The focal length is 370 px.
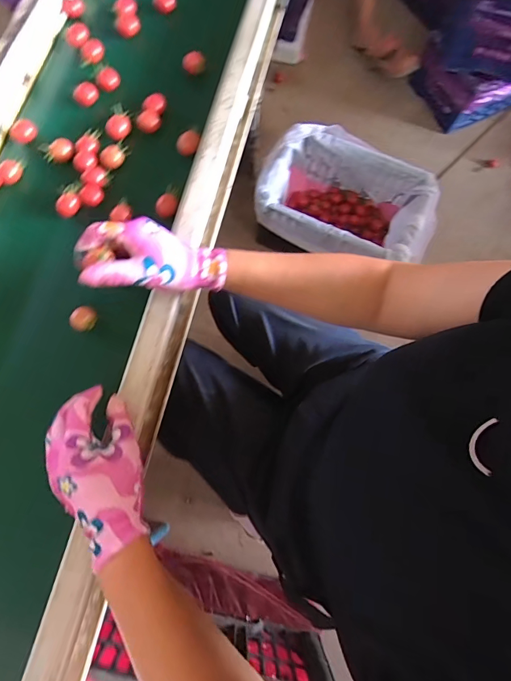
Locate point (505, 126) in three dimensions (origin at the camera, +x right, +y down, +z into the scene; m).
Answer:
(0.781, -0.673, 1.134)

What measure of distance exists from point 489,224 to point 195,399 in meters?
1.071

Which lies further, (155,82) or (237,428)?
(155,82)

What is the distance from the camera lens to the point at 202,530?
910 millimetres

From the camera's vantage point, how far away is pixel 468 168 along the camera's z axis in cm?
110.3

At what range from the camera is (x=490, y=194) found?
1113mm

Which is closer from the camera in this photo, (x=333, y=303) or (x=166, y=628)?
(x=166, y=628)

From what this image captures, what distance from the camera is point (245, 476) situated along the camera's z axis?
0.534 metres

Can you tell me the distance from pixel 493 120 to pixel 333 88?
522mm

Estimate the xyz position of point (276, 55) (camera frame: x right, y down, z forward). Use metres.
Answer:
(0.068, -0.927, 1.144)

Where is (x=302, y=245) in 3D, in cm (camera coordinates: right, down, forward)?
(11.7, -24.2, 91.9)

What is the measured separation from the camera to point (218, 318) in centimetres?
61.1

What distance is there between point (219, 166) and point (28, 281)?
29.8 cm

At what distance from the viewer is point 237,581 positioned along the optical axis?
2.498 ft

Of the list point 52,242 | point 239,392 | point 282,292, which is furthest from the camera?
point 239,392

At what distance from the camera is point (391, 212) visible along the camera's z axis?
994 mm

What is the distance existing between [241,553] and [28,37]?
1105 mm

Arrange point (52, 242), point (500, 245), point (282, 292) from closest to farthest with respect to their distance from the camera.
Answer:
1. point (282, 292)
2. point (52, 242)
3. point (500, 245)

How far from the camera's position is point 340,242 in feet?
2.809

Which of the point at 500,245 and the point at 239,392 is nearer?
the point at 239,392

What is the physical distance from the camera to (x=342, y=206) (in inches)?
39.12

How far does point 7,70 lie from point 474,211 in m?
1.197

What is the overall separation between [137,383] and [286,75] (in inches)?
49.57
